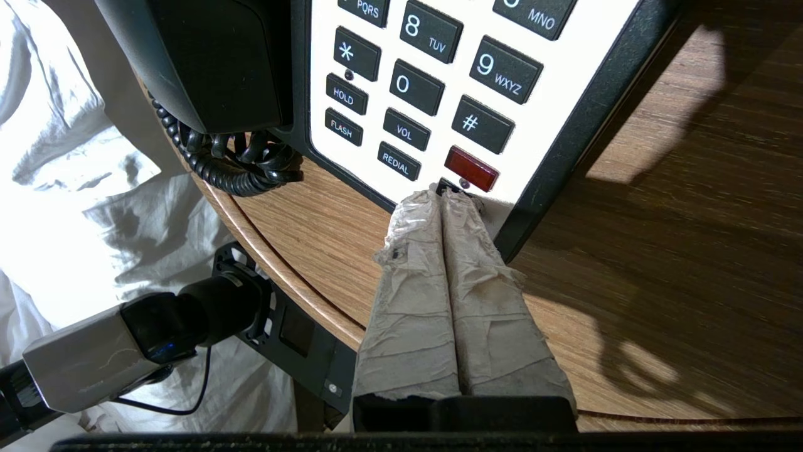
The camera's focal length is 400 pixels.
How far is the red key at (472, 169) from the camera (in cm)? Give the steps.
Actual size ≈ 1.5 cm
Edges: (447, 155), (494, 183)
Size in pixels = √((494 - 447)² + (183 - 155)²) = 55 px
Distance = focal length · actual size / size in pixels = 400 · 1.5 / 55 = 10.9 cm
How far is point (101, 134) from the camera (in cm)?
48.6
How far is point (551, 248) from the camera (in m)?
0.15
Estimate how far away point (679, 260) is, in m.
0.12
